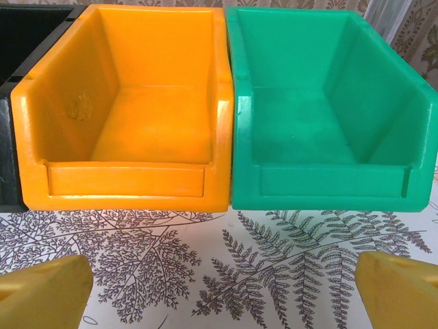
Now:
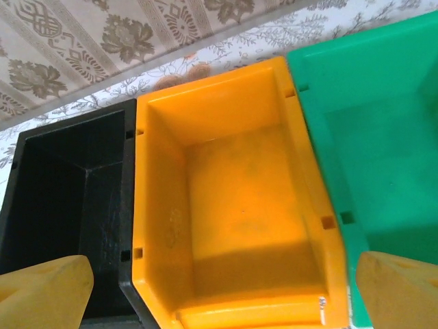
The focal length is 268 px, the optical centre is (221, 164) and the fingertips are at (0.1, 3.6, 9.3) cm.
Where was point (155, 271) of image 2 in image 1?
[40, 102]
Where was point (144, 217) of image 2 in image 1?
[53, 59]
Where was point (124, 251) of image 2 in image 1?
[15, 76]
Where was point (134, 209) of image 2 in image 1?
[45, 53]
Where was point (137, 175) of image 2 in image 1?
[62, 38]
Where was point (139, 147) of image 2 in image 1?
[73, 26]
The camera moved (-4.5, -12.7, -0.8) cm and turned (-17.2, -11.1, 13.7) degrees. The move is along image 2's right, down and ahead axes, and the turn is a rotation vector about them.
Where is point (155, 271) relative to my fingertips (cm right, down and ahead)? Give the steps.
Same point in image 1: (40, 102)
Lens distortion: small
Corrected for the turn = (40, 102) rotated by (17.2, 11.1, -13.7) degrees = (77, 62)
Disparity in y = 62 − 271 = -209 px
Pixels from centre = 62 − 164 = -102 px
Depth = (focal length × move down − pixels from centre × move ahead) ÷ disparity = (268 × (-12.7) − (-102) × (-0.8)) ÷ (-209) = (-3403.6 − 81.6) ÷ (-209) = -3485.2 ÷ (-209) = 16.7 cm
Right of the camera = (x − centre x) × depth ÷ focal length = (155 − 221) × 16.7 ÷ 268 = -4.1 cm
Down from the camera = (y − centre y) × depth ÷ focal length = (271 − 164) × 16.7 ÷ 268 = 6.7 cm
From the fingertips = (right, down, depth) − fingertips = (-4.1, 6.7, 16.7) − (0.1, 3.6, 9.3) = (-4.2, 3.1, 7.4) cm
Between the fingers? no
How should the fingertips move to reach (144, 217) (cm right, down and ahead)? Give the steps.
Same point in image 1: (53, 59)
Lens distortion: small
Corrected for the turn = (53, 59) rotated by (17.2, 11.1, -13.7) degrees = (70, 12)
Disparity in y = 12 − 217 = -205 px
Pixels from centre = 12 − 164 = -152 px
Depth = (focal length × move down − pixels from centre × move ahead) ÷ disparity = (268 × (-12.7) − (-152) × (-0.8)) ÷ (-205) = (-3403.6 − 121.6) ÷ (-205) = -3525.2 ÷ (-205) = 17.2 cm
Right of the camera = (x − centre x) × depth ÷ focal length = (144 − 221) × 17.2 ÷ 268 = -4.9 cm
Down from the camera = (y − centre y) × depth ÷ focal length = (217 − 164) × 17.2 ÷ 268 = 3.4 cm
From the fingertips = (right, down, depth) − fingertips = (-4.9, 3.4, 17.2) − (0.1, 3.6, 9.3) = (-5.0, -0.2, 7.9) cm
Between the fingers? no
